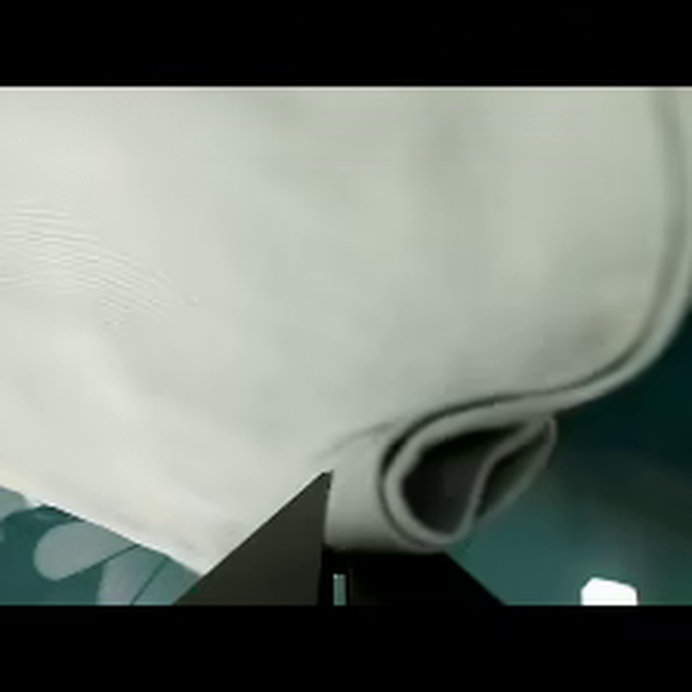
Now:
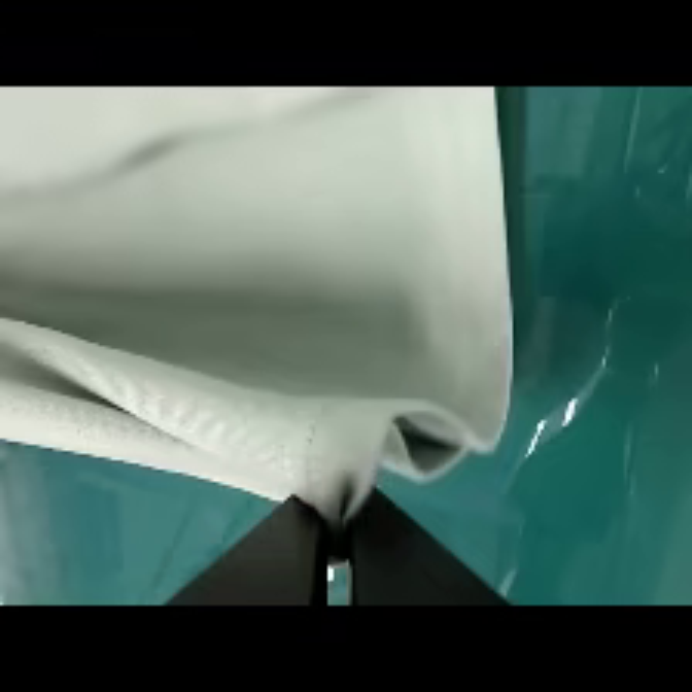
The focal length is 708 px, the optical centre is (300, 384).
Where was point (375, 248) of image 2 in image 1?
out of view
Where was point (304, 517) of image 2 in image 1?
on the gripper
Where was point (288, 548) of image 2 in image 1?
on the gripper
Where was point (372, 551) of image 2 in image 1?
on the gripper
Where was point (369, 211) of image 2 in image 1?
out of view
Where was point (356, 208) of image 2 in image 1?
out of view
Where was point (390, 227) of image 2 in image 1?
out of view
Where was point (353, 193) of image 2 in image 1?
out of view
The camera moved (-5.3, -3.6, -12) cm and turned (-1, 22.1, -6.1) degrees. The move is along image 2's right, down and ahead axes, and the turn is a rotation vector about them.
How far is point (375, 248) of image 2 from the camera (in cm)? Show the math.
In image 1: out of view, so can't triangulate
Depth by eye ≈ 22.6 cm
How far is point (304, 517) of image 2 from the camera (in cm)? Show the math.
In image 1: it moves with the camera, so can't triangulate
Depth by eye ≈ 13.8 cm
